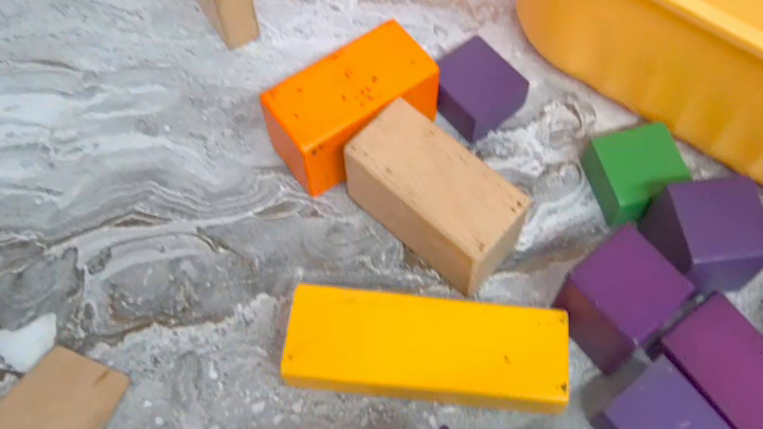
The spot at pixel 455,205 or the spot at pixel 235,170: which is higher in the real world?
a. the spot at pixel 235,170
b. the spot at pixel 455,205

b

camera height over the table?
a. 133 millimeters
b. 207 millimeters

b

